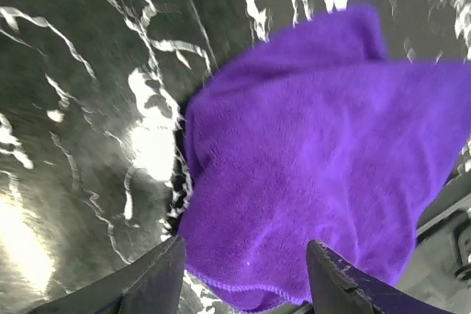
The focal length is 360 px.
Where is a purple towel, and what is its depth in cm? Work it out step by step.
Location: (323, 140)
Endpoints: (234, 307), (380, 26)
Size in the image = sqrt((380 - 234)^2 + (307 - 26)^2) = 317 px
Actual size ≈ 25.4 cm
Distance from the camera = focal length * actual size / size in the image = 360 * 25.4 / 317 = 28.8 cm
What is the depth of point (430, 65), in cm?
32.7
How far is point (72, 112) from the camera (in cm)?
22.5
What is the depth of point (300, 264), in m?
0.272
